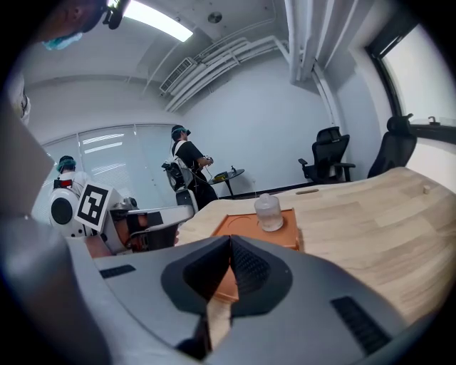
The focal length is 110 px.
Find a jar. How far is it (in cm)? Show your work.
Position in the image: (268, 212)
Edges: (257, 215), (281, 209)
Size in the image = √((281 − 257)² + (215 − 209)²) = 25 px
Real size ≈ 6.2 cm
Depth = focal length × real size / size in the image = 110 × 6.2 / 25 = 27.3 cm
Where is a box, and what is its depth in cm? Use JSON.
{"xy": [242, 222], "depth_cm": 34.7}
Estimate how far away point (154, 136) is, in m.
1.91
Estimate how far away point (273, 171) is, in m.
2.05
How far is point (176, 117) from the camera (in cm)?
236.7
